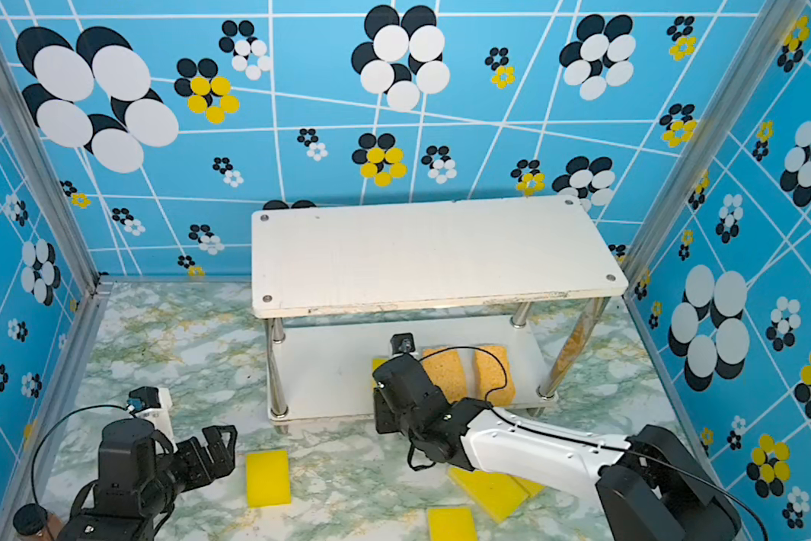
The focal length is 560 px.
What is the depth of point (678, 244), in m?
1.091
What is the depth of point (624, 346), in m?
1.114
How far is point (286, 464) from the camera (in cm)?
94.3
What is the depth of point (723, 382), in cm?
99.5
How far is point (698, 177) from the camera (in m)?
1.026
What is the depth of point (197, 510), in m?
0.906
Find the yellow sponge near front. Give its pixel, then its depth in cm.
(454, 532), 89.5 cm
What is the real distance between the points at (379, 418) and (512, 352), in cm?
33.7
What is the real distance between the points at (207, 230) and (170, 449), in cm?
58.3
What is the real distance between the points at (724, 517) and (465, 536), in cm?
43.7
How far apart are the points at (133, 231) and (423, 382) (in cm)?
74.8
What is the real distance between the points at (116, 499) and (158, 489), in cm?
6.5
